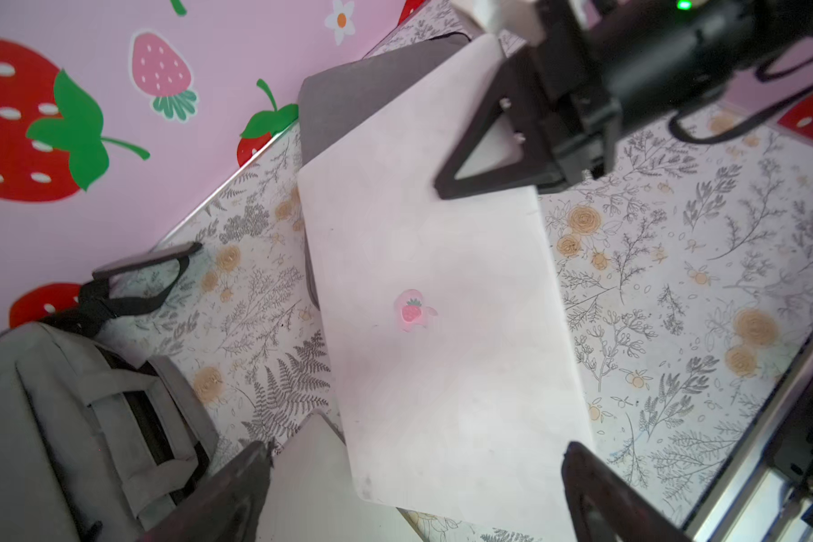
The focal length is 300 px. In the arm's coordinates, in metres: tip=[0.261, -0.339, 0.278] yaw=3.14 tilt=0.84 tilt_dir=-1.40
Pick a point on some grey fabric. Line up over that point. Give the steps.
Grey fabric: pixel (78, 471)
Going straight down, the gripper lands at: (456, 419)
Error right in the image: about -0.383 m
Error up in the image: about -0.050 m
Image right, in the arm's axes = (cos(yaw), sin(yaw)) = (cos(3.14), sin(3.14)) = (-1.000, 0.002)
Image up, in the arm's axes = (-sin(yaw), cos(yaw)) = (-0.002, -1.000)
Move = error right * image right + error up * image up = -0.383 * (-1.000, 0.002) + (-0.050) * (-0.002, -1.000) = (0.383, 0.049) m
New position = tip + move = (0.261, -0.339) + (0.383, 0.049) = (0.644, -0.290) m
Distance to move = sqrt(0.383^2 + 0.049^2) = 0.386 m
Lined up to begin with (within 0.02 m)? 0.386 >= 0.02, so no
